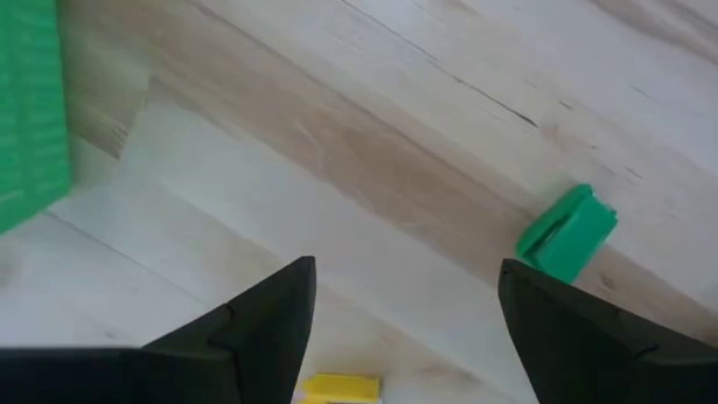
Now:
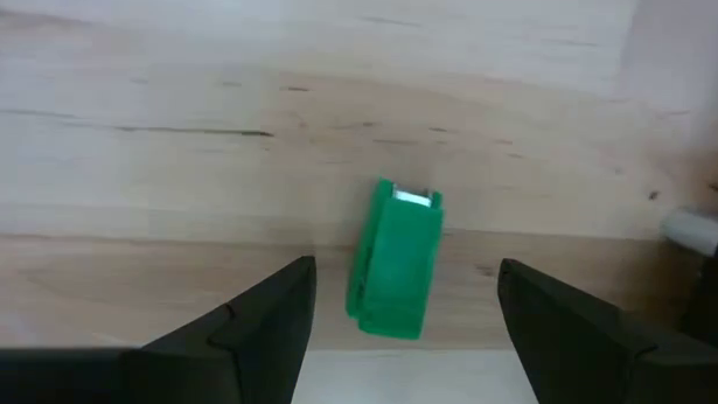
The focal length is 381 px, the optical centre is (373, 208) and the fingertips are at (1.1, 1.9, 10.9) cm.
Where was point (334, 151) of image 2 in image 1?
[564, 153]
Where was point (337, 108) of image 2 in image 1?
[582, 128]
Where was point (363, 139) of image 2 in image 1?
[586, 155]
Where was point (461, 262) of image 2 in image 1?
[594, 266]
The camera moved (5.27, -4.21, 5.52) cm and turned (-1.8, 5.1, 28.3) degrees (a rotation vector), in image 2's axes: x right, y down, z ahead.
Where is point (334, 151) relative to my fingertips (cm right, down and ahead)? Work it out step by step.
Match in image 1: (564, 153)
Lens distortion: small
Without the rotation = (564, 153) rotated by (1.8, -5.1, -28.3) degrees = (476, 69)
Parallax in x = 476 - 334 = 142 px
Pixels from centre = 476 - 373 = 103 px
Depth = (focal length · move right - pixels from centre · move ahead) / parallax = (381 · 5.27 - 103 · 5.52) / 142 = (2007.87 - 568.56) / 142 = 1439.31 / 142 = 10.1 cm
Right of the camera = (x - centre x) · depth / focal length = (334 - 373) · 10.1 / 381 = -1.0 cm
Down from the camera = (y - centre y) · depth / focal length = (151 - 208) · 10.1 / 381 = -1.5 cm
Offset = (right, down, depth) - fingertips = (-1.0, -1.5, 10.1) - (1.1, 1.9, 10.9) = (-2.1, -3.4, -0.8) cm
Would closing now pinch that exact spot? no
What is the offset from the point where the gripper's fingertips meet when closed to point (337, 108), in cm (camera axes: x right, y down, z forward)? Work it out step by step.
Match in image 1: (582, 128)
Lens distortion: small
Without the rotation = (582, 128) rotated by (1.8, -5.1, -28.3) degrees = (480, 40)
Parallax in x = 480 - 337 = 143 px
Pixels from centre = 480 - 373 = 107 px
Depth = (focal length · move right - pixels from centre · move ahead) / parallax = (381 · 5.27 - 107 · 5.52) / 143 = (2007.87 - 590.64) / 143 = 1417.23 / 143 = 9.9 cm
Right of the camera = (x - centre x) · depth / focal length = (337 - 373) · 9.9 / 381 = -0.9 cm
Down from the camera = (y - centre y) · depth / focal length = (108 - 208) · 9.9 / 381 = -2.6 cm
Offset = (right, down, depth) - fingertips = (-0.9, -2.6, 9.9) - (1.1, 1.9, 10.9) = (-2.0, -4.5, -1.0) cm
Would closing now pinch that exact spot? no
